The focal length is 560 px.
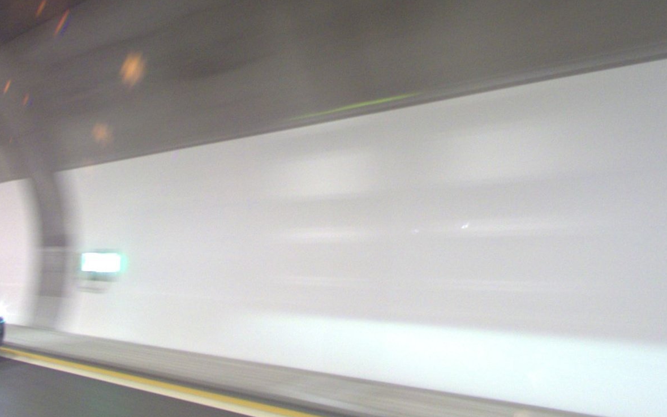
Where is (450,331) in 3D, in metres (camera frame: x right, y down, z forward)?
(1.20, 1.26, 6.10)

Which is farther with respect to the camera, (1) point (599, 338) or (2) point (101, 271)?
(2) point (101, 271)

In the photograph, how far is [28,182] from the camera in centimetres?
1080

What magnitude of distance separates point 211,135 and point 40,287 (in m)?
5.60

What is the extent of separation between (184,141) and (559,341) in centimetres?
553

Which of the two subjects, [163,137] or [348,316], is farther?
[163,137]

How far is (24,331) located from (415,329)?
7.93m

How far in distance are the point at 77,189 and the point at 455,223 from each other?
7066 millimetres

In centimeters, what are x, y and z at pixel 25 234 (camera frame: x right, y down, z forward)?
(-657, 51, 1127)

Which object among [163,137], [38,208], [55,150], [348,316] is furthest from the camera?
[38,208]

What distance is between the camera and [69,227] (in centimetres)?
1037

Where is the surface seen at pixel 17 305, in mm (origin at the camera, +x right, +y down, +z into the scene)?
(-6657, 1974, 11048)

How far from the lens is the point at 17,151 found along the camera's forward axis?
10673mm

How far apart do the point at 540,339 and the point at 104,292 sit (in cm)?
713

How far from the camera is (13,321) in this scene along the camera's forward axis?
36.0 ft

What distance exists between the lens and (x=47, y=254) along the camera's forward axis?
10.8 meters

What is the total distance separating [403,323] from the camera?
6.42 meters

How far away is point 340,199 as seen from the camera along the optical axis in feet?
23.1

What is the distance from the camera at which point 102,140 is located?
30.1 feet

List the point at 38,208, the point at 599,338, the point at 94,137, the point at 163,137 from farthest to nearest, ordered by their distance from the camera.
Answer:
the point at 38,208 > the point at 94,137 > the point at 163,137 > the point at 599,338

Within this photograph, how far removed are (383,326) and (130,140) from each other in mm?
5073

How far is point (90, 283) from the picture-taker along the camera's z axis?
982cm

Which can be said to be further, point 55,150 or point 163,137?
point 55,150
